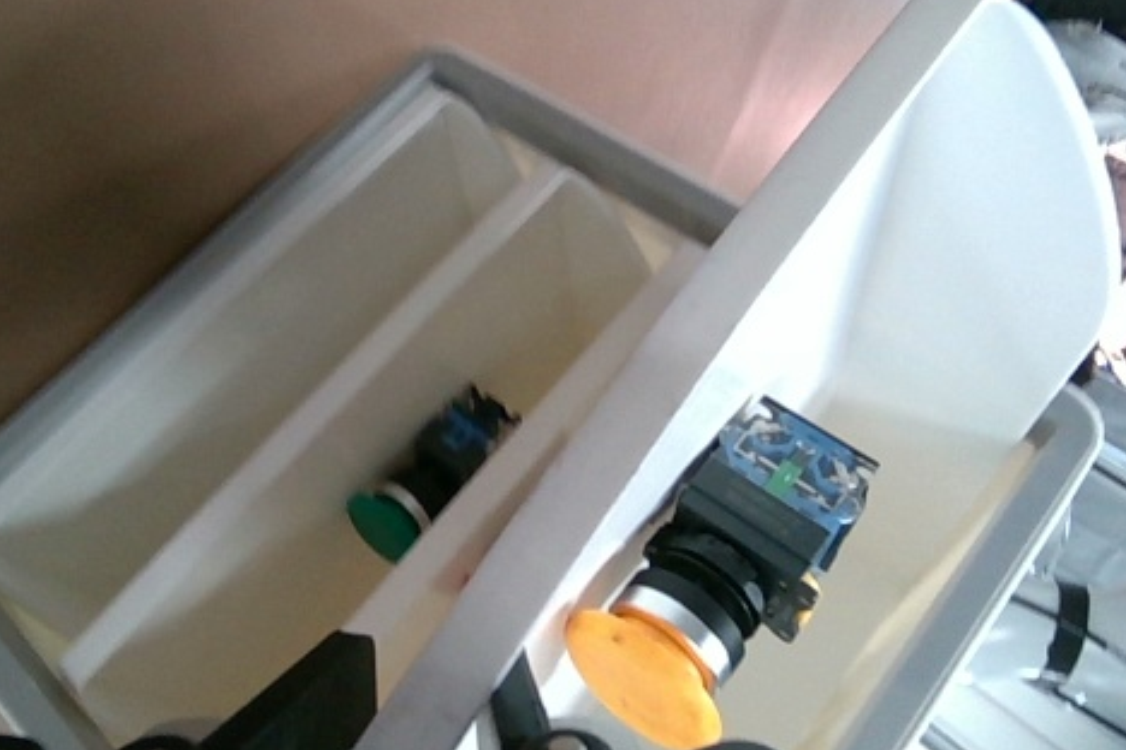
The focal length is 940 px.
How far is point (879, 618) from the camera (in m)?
0.305
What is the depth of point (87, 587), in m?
0.363
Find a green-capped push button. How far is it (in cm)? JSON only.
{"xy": [427, 489], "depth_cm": 38.7}
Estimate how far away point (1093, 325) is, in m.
0.243
